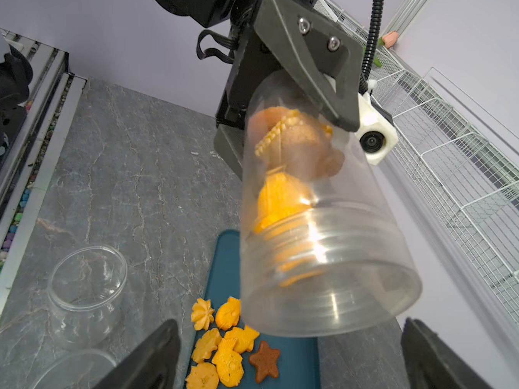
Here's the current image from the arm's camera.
- forward distance from fingertips along the tool axis to the brown star: 183 millimetres
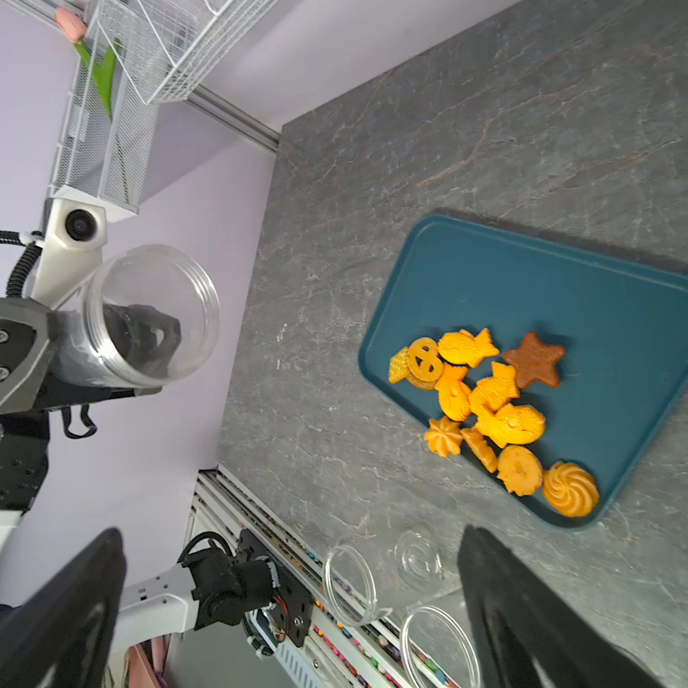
- forward distance from fingertips along the tool axis to the blue tray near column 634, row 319: 236 millimetres
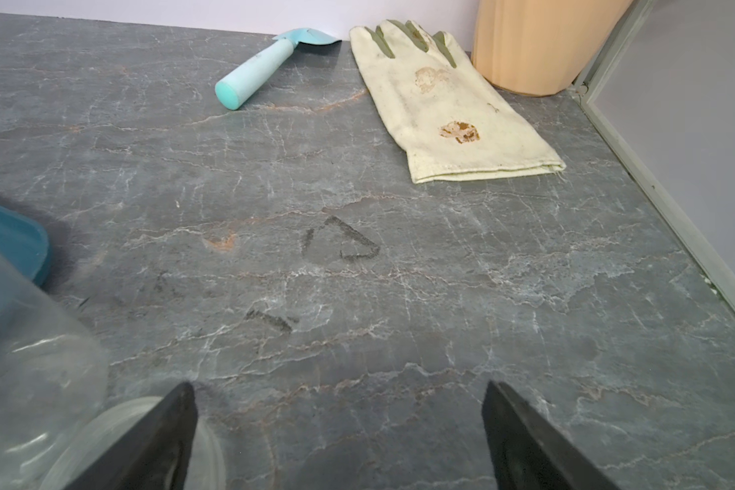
- forward distance from fingertips along the tool axis to the blue tray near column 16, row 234: 114 millimetres
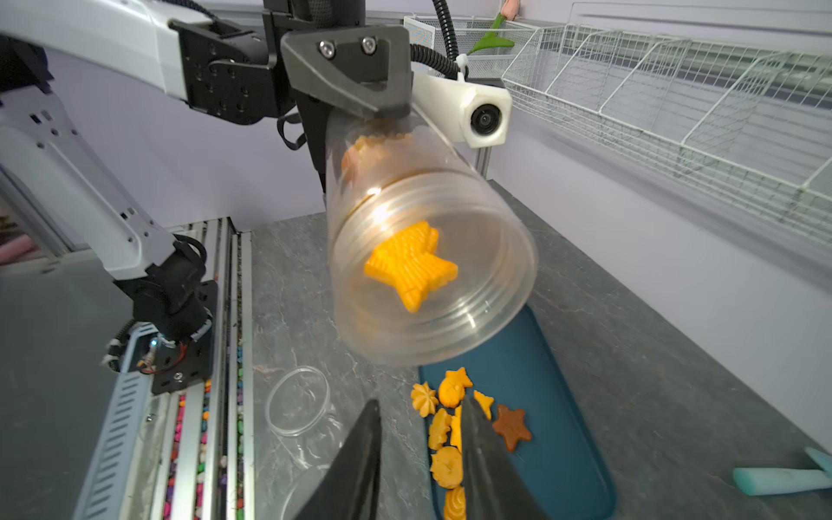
- forward distance from fingertips along the tool axis to the brown star: 184 millimetres
